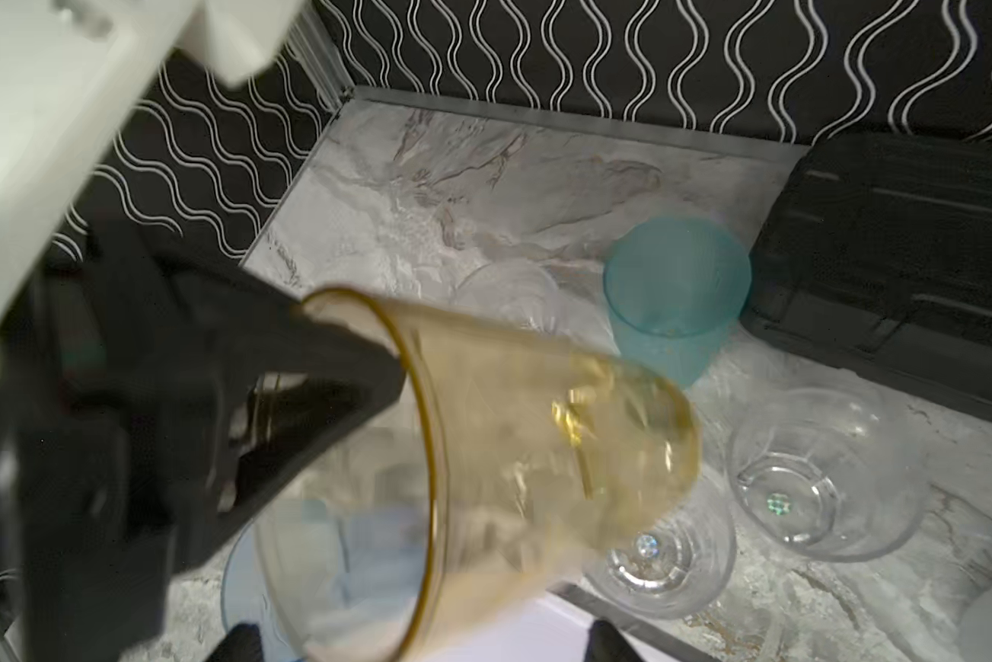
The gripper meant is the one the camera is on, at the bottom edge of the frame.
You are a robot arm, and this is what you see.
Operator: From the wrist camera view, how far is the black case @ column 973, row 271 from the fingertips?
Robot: 38.9 cm
